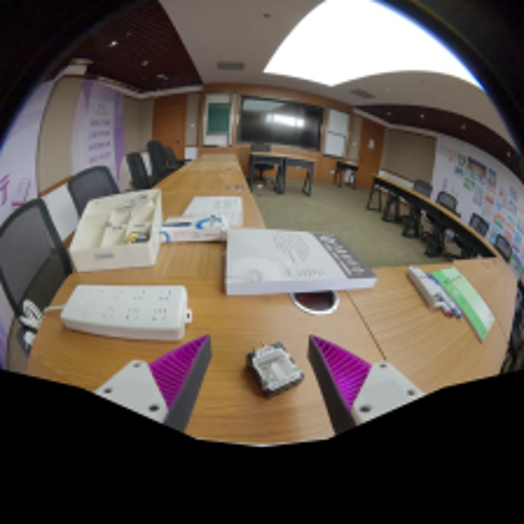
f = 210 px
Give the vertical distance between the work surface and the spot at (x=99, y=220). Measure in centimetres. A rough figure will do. 8
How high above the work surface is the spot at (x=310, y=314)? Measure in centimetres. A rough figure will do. 0
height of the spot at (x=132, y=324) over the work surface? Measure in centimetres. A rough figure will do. 3
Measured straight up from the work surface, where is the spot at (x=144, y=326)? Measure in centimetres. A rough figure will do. 3
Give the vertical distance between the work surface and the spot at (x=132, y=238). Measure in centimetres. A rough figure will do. 5
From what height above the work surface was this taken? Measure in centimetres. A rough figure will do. 23
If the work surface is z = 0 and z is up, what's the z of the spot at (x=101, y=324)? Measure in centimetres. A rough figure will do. 3
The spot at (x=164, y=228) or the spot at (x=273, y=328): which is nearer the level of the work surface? spot at (x=273, y=328)
